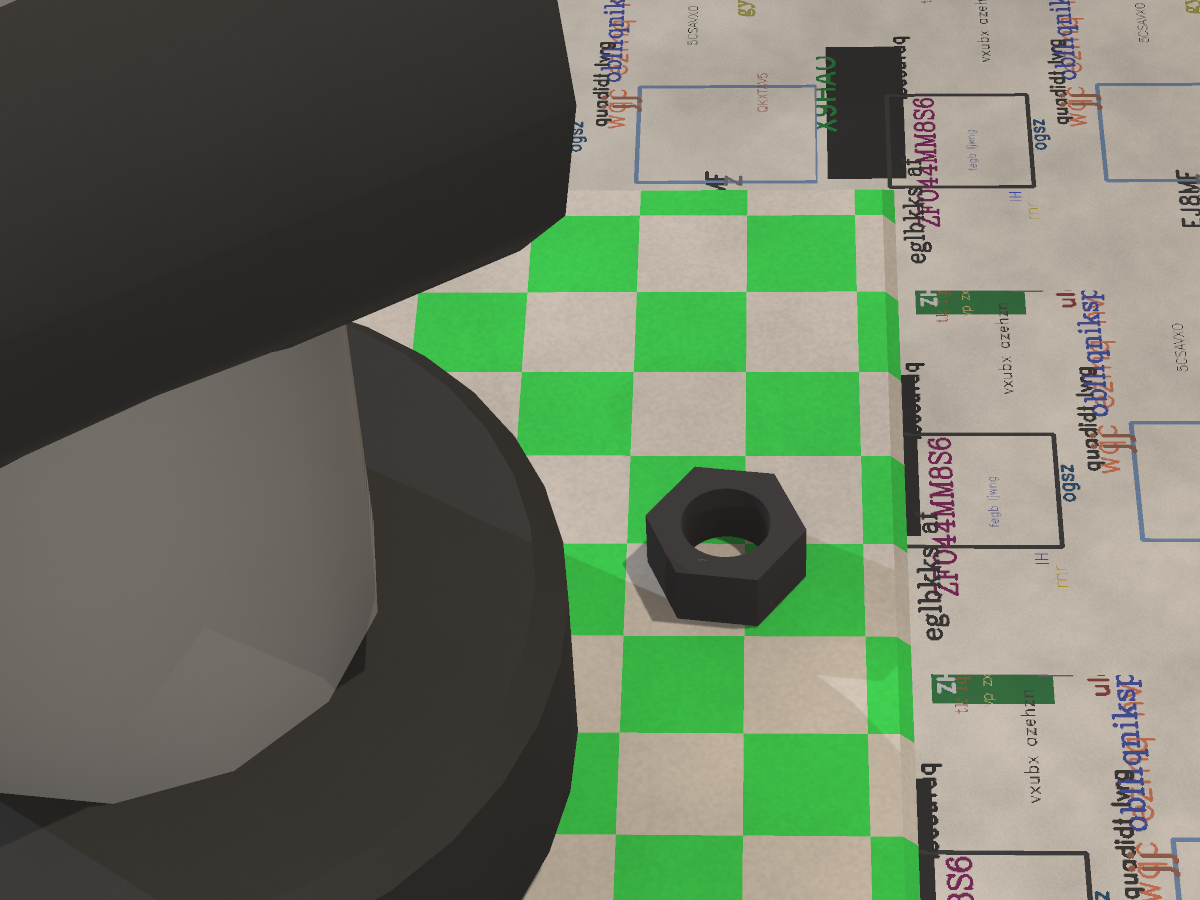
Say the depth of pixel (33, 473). 33.9 cm
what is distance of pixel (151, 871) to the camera 37.6 cm
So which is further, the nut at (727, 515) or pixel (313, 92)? the nut at (727, 515)
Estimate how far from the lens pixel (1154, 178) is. 141.8 cm
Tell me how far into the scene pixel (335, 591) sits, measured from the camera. 38.4 cm
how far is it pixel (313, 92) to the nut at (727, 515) 15.3 cm
